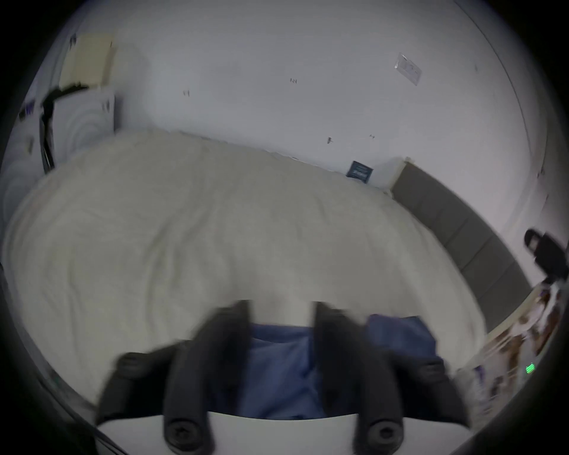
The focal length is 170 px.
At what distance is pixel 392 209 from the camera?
0.77 meters

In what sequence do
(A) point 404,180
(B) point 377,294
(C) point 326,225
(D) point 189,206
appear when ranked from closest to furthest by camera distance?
(B) point 377,294 → (D) point 189,206 → (C) point 326,225 → (A) point 404,180

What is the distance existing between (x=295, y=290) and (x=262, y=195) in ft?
1.03

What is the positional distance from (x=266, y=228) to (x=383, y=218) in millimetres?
535

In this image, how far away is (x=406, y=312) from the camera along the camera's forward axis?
0.30m

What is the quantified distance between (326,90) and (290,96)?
0.728 feet

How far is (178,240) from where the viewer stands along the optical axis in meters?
0.29

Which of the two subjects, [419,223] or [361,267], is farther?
[419,223]

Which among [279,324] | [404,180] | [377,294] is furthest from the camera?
[404,180]

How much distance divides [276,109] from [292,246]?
89.4 centimetres

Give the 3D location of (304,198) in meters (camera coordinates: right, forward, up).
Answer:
(0.067, 0.569, 0.102)

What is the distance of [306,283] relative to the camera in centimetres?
30.8

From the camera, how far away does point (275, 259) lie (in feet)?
1.09

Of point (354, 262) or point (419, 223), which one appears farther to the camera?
point (419, 223)

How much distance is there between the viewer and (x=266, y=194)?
20.42 inches

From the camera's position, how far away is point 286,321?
0.24m

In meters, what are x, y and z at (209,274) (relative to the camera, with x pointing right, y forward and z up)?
(-0.128, 0.264, -0.079)

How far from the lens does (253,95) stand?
788 millimetres

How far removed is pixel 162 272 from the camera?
9.23 inches

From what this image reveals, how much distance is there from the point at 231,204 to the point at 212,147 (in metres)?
0.58

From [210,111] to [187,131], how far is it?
0.675 feet

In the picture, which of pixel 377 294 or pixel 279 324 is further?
pixel 377 294

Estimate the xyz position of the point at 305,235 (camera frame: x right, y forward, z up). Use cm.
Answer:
(5.0, 41.3, -1.9)
